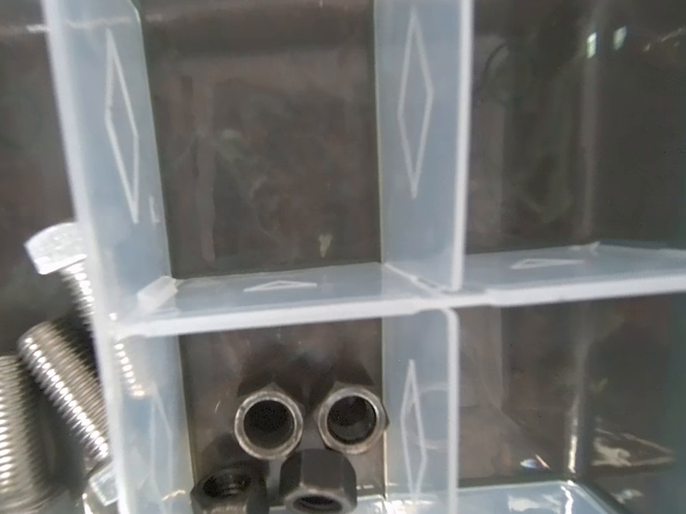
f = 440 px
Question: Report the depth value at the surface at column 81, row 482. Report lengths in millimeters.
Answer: Close to 126 millimeters.

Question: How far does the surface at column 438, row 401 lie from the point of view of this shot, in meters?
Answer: Somewhere near 0.091 meters.

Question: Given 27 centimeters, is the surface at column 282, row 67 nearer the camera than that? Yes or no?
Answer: yes

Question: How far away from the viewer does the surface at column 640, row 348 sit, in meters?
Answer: Its depth is about 0.134 meters.

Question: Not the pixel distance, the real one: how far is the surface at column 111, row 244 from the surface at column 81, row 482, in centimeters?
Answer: 9.5 centimeters

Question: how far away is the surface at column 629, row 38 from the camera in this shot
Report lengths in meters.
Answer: Somewhere near 0.136 meters.

